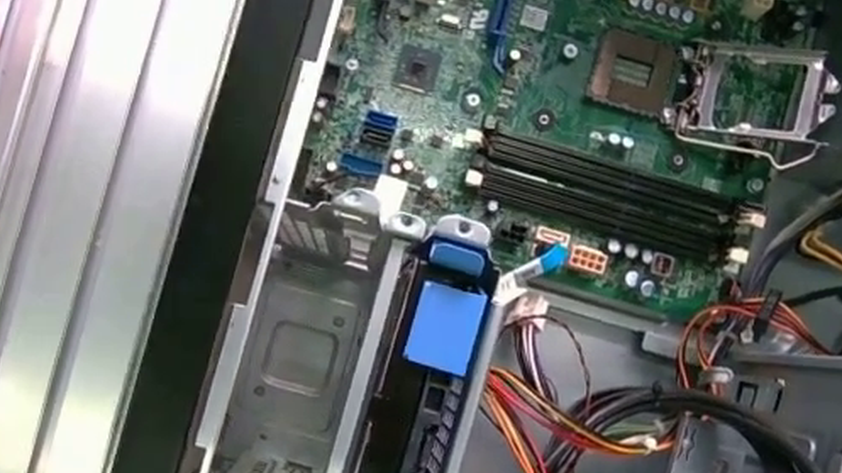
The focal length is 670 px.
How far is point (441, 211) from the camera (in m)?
0.354
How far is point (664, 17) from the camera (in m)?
0.354
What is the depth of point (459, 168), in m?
0.354
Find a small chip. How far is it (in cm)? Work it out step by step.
Position in the image: (419, 65)
Endpoints: (412, 90), (423, 47)
Size in the image = sqrt((423 - 412)^2 + (90 - 47)^2) = 44 px
True size: about 2.3 cm
Distance from the camera = focal length * true size / size in the image = 670 * 2.3 / 44 = 35.0 cm
